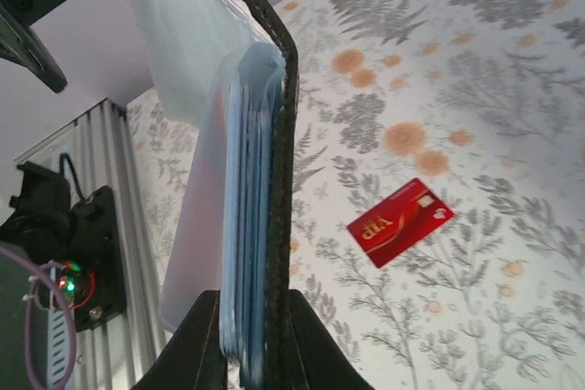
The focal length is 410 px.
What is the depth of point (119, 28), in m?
0.655
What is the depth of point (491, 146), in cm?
38.0
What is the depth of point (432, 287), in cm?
34.0
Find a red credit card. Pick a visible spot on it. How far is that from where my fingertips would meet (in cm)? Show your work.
Where the fingertips would meet: at (256, 311), depth ≈ 9.5 cm
Red credit card: at (412, 212), depth ≈ 38.1 cm
Ahead = object depth - fingertip depth = 38.1 - 9.5 = 28.6 cm
Right of the fingertips ≈ 15.3 cm
Down from the fingertips ≈ 0.9 cm
Total distance = sqrt(ahead^2 + right^2 + down^2) = sqrt(28.6^2 + 15.3^2 + 0.9^2) = 32.4 cm
